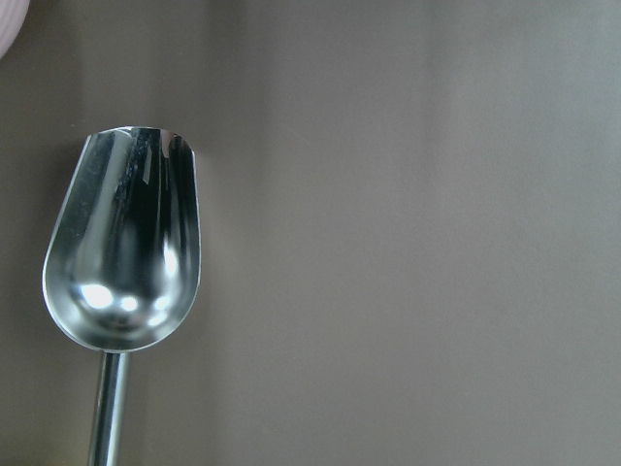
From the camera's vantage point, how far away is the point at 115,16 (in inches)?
11.64

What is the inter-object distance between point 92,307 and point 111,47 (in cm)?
17.1

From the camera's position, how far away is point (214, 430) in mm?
336

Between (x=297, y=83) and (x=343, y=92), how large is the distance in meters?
0.033

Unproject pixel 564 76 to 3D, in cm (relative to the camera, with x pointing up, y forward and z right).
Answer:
(11.0, 31.7, 17.9)

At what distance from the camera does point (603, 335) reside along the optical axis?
0.344 metres

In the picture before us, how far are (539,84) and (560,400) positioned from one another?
0.240m

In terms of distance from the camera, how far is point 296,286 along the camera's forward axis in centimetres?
32.6

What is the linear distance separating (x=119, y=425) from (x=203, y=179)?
0.553 feet

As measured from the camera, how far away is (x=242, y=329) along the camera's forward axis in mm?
327

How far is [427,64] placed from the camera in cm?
31.1

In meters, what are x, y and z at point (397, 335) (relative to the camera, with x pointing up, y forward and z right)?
(-0.077, 0.335, 0.064)

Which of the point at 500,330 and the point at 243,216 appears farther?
the point at 500,330

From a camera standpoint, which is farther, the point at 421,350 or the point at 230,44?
the point at 421,350

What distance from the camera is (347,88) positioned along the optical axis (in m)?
0.310

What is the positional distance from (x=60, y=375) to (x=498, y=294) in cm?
32.6

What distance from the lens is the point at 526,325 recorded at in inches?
13.37

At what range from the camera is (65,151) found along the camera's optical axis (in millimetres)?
304

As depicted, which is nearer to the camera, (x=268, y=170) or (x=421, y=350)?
(x=268, y=170)

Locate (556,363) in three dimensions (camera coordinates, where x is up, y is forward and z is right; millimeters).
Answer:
(-102, 345, 189)

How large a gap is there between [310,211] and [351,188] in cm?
3.3
